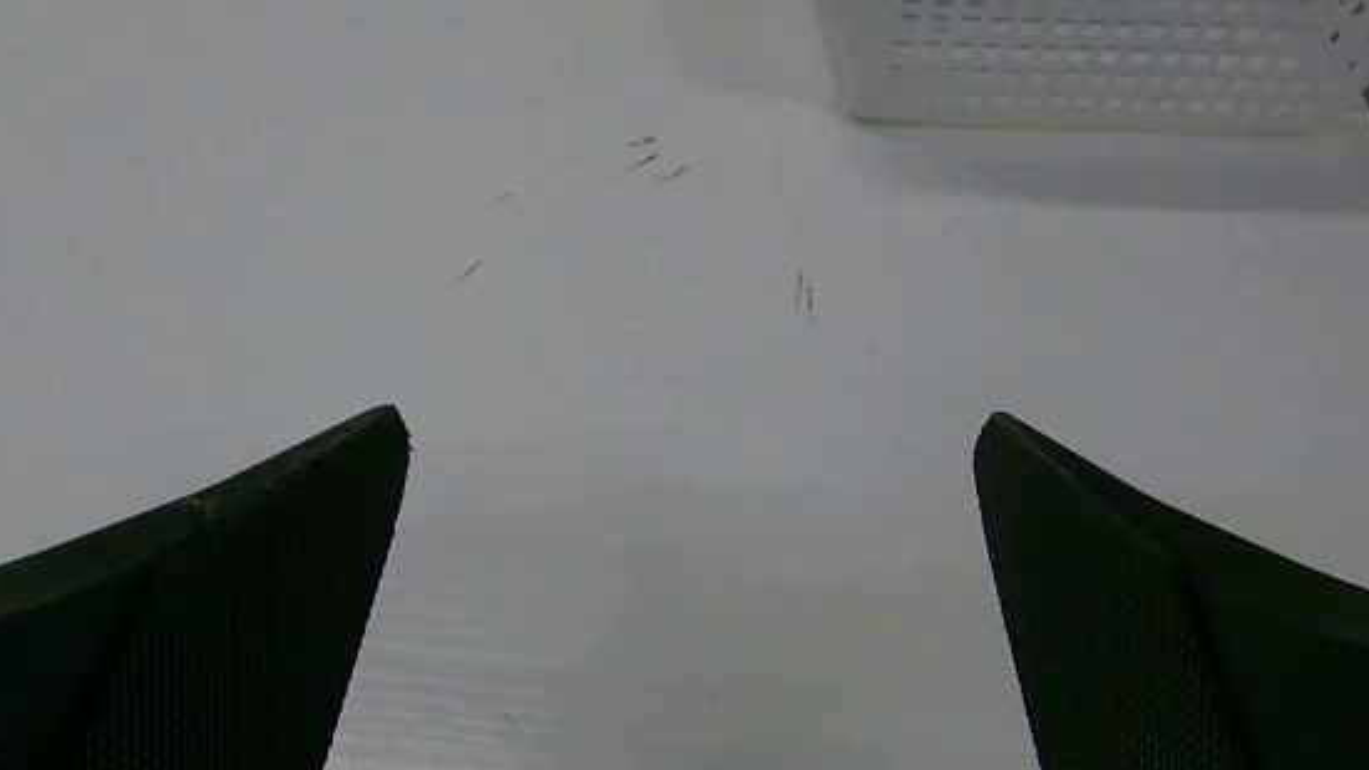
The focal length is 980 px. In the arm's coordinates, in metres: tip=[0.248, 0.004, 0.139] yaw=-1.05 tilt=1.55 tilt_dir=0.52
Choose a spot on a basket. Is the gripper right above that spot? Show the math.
Basket: pixel (1246, 23)
Where the gripper would land: (720, 699)
Offset right in the image ≈ 0.174 m
Offset up in the image ≈ 0.194 m
Image right, in the arm's axes = (cos(yaw), sin(yaw)) = (cos(-1.05), sin(-1.05)) = (0.498, -0.867)
Image up, in the arm's axes = (-sin(yaw), cos(yaw)) = (0.867, 0.498)
Move = offset right × image right + offset up × image up = 0.174 × (0.498, -0.867) + 0.194 × (0.867, 0.498) = (0.255, -0.054) m
New position = tip + move = (0.248, 0.004) + (0.255, -0.054) = (0.503, -0.050) m
Length of the move = √(0.255² + (-0.054)²) = 0.261 m
Lined up (within 0.02 m)? 0.261 ≥ 0.02, so no
